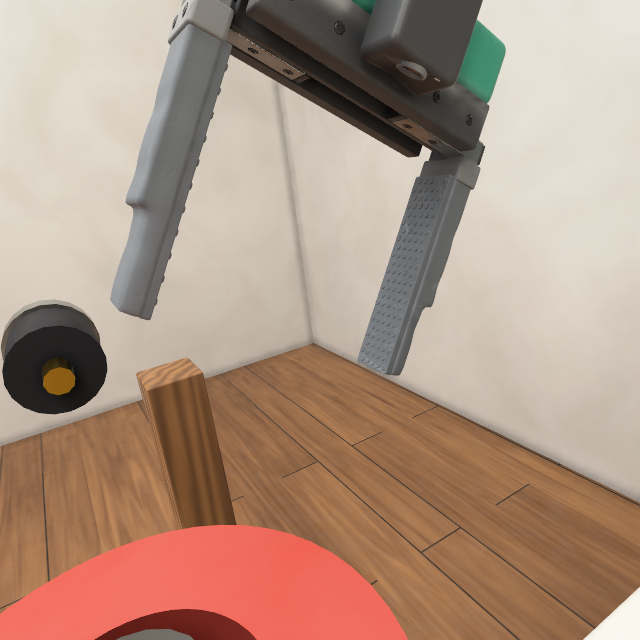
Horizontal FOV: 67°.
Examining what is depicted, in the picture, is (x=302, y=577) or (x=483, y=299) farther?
(x=483, y=299)

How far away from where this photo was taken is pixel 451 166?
0.23m

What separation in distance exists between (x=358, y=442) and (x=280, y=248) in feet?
3.64

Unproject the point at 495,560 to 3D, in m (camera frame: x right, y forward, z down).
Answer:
(0.399, 1.095, 0.546)

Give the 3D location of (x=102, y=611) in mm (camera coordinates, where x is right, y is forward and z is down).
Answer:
(-57, 127, 77)

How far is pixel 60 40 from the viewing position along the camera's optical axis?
1.74 meters

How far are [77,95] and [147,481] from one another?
4.684ft

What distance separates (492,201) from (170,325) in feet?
4.77

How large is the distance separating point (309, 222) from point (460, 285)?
95.1 cm

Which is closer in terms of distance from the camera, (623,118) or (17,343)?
(17,343)

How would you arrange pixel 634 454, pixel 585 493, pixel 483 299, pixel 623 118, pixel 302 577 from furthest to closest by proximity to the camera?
pixel 483 299
pixel 585 493
pixel 634 454
pixel 623 118
pixel 302 577

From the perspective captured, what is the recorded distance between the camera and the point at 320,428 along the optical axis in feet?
5.69

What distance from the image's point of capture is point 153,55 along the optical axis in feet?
6.25

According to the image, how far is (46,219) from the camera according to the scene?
1835mm

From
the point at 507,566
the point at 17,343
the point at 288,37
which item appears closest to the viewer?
the point at 288,37

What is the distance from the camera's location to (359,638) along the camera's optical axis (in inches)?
4.36

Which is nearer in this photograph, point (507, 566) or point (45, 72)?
point (507, 566)

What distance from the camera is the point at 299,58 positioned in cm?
18.6

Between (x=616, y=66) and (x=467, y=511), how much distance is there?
107.7 cm

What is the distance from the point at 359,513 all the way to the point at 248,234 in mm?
1405

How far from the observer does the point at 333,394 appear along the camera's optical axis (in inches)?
77.75

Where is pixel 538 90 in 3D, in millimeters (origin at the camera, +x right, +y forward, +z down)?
(521, 1150, -547)

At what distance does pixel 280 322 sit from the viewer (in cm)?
244.4
